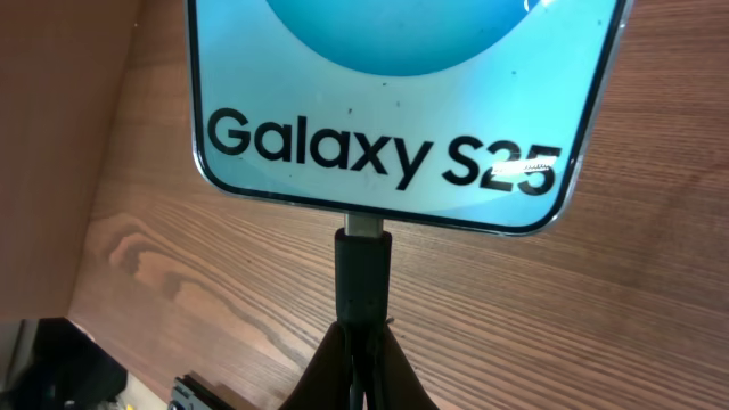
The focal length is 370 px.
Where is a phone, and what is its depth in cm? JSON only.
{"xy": [401, 109], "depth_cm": 6.4}
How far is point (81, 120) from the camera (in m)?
0.69
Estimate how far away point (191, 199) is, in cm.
56.5
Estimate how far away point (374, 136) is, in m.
0.07
